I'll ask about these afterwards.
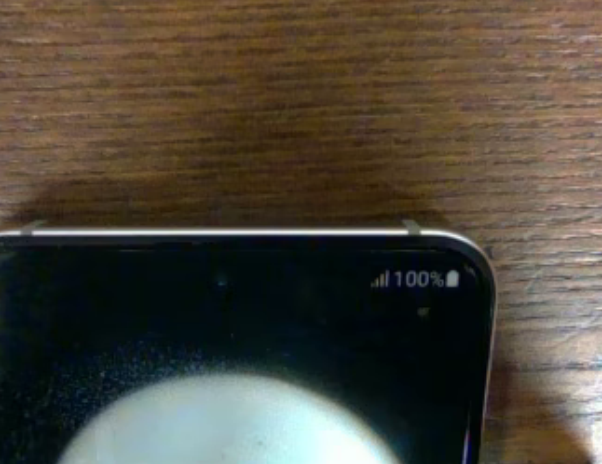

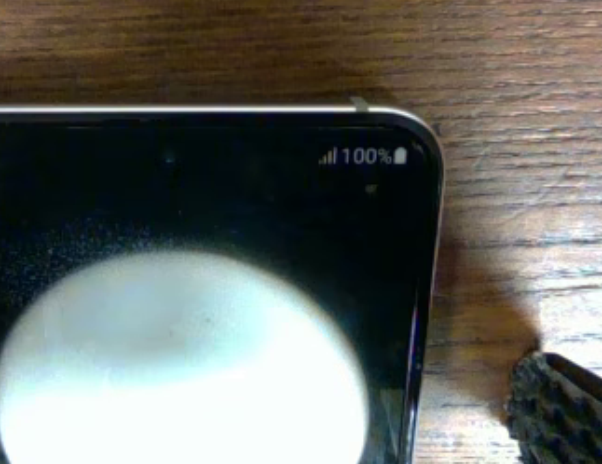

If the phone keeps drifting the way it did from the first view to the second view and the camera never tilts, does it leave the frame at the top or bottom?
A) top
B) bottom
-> A
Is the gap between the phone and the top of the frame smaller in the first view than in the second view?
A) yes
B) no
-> B
